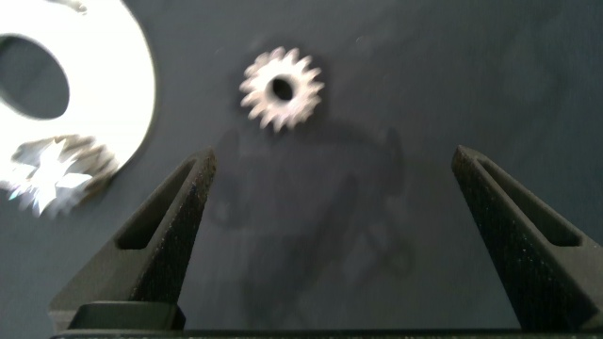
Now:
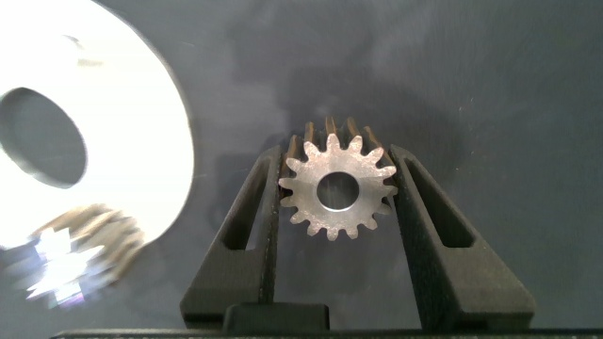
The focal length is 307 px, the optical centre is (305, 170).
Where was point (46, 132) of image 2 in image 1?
[35, 73]
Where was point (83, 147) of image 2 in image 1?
[66, 84]
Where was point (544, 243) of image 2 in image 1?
[445, 150]
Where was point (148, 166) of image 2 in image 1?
[121, 96]
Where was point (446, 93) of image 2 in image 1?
[349, 27]
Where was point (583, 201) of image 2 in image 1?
[467, 111]
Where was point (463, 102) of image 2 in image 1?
[363, 33]
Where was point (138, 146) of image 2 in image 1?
[113, 79]
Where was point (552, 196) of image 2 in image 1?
[443, 108]
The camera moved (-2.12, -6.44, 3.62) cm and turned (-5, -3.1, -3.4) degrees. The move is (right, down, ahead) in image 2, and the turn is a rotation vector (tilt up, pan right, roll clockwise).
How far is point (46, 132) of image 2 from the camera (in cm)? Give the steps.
In image 1: (35, 73)
Lens distortion: small
Corrected for the turn = (35, 73) rotated by (5, 3.1, 3.4) degrees = (62, 32)
Disparity in y = 32 − 132 = -100 px
Pixels from centre = 32 − 170 = -138 px
Depth = (focal length × move down − pixels from centre × move ahead) ÷ disparity = (307 × (-6.44) − (-138) × 3.62) ÷ (-100) = (-1977.08 − (-499.56)) ÷ (-100) = -1477.52 ÷ (-100) = 14.8 cm
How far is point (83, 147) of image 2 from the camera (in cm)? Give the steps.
In image 1: (66, 84)
Lens distortion: small
Corrected for the turn = (66, 84) rotated by (5, 3.1, 3.4) degrees = (91, 45)
Disparity in y = 45 − 147 = -102 px
Pixels from centre = 45 − 170 = -125 px
Depth = (focal length × move down − pixels from centre × move ahead) ÷ disparity = (307 × (-6.44) − (-125) × 3.62) ÷ (-102) = (-1977.08 − (-452.5)) ÷ (-102) = -1524.58 ÷ (-102) = 14.9 cm
